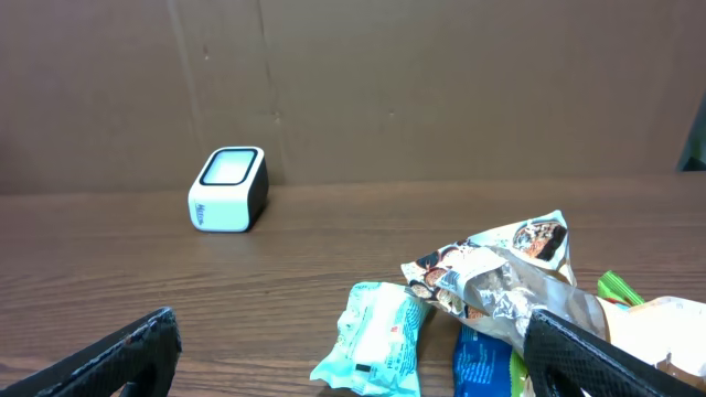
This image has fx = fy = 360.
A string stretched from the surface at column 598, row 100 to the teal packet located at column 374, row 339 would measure 21 in.
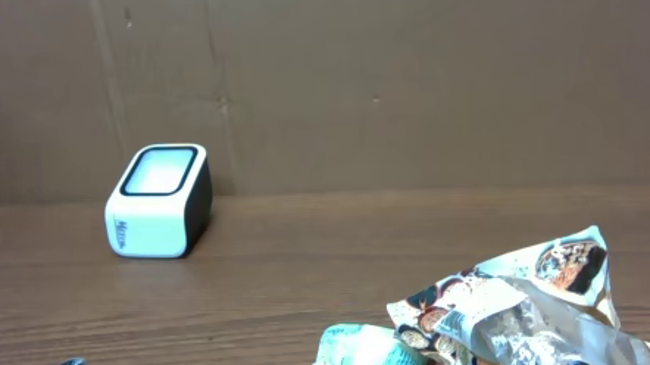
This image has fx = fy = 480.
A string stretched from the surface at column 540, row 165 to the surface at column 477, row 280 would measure 15 in.
